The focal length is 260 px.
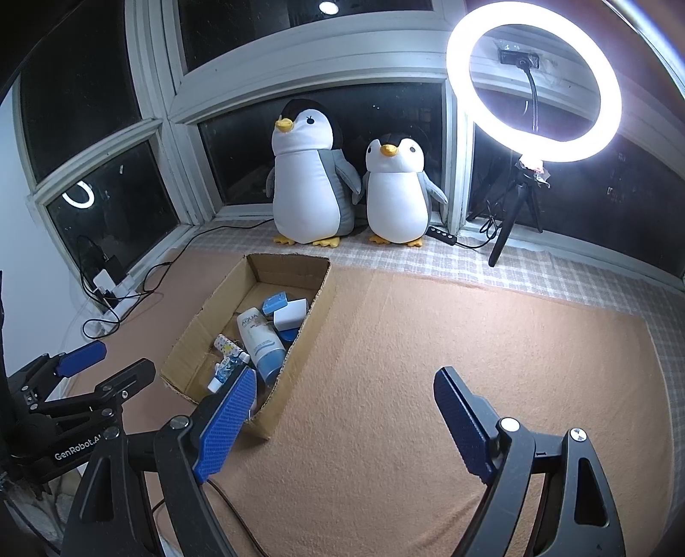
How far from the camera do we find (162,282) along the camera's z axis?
0.53 metres

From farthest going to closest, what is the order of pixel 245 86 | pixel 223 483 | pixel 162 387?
pixel 245 86 > pixel 162 387 > pixel 223 483

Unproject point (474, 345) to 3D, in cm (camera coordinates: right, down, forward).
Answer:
(17.7, 6.4, 32.3)

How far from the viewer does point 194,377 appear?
33.1cm

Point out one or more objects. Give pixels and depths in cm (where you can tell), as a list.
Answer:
- open cardboard box (201, 317): 34.9 cm
- white block (291, 315): 34.5 cm
- tripod (533, 82)

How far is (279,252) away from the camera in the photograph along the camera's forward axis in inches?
21.25

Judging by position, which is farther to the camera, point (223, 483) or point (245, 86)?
point (245, 86)

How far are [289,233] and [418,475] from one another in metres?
0.48

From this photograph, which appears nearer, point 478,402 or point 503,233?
point 478,402

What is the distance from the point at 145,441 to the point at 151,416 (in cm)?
34.6

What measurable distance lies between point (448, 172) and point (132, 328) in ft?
2.36

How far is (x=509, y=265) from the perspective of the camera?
43.0cm

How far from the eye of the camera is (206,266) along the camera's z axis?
540 millimetres

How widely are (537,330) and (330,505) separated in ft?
1.19

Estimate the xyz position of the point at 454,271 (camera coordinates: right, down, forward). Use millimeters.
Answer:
(193, -45, 431)

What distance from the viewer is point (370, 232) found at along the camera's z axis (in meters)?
0.55

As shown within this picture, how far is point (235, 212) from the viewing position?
70.8 cm

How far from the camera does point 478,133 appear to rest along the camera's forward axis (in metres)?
0.37
